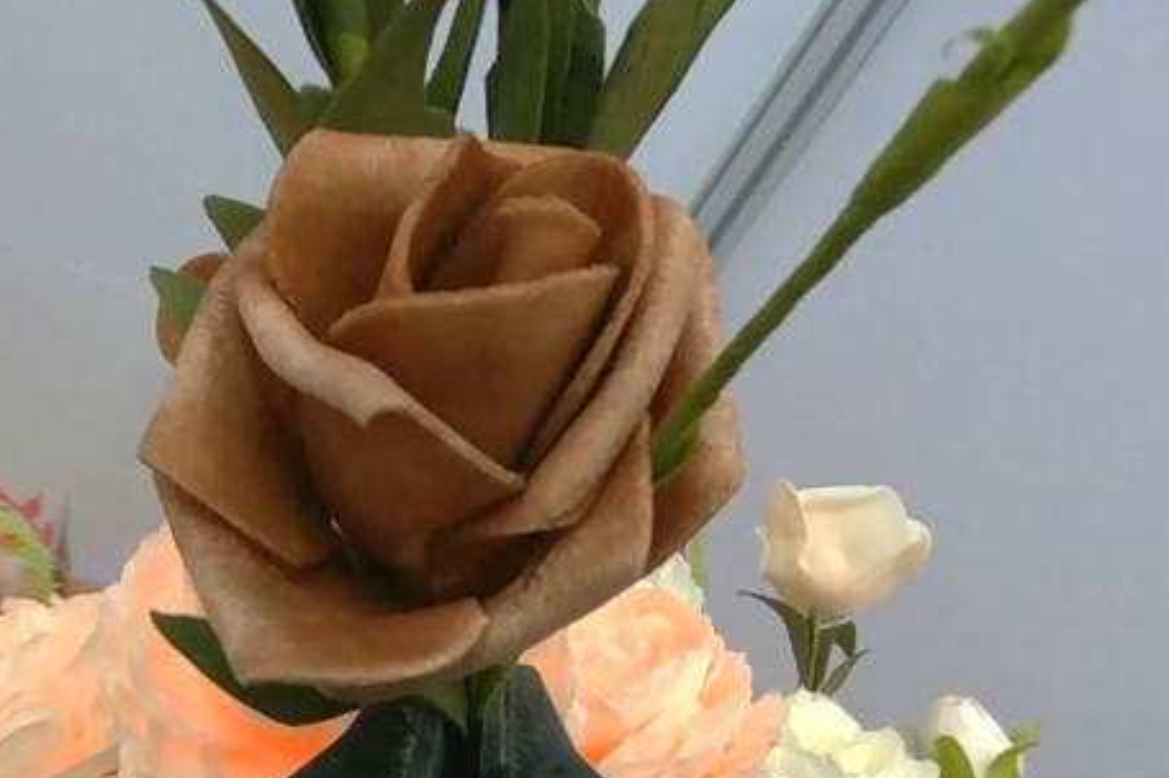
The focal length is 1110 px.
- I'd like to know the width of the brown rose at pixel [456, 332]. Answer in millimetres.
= 50
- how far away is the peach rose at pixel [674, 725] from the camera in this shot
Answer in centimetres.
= 18.5
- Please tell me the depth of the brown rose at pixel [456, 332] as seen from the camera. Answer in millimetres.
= 87
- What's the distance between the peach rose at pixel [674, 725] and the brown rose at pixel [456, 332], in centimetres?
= 11.3
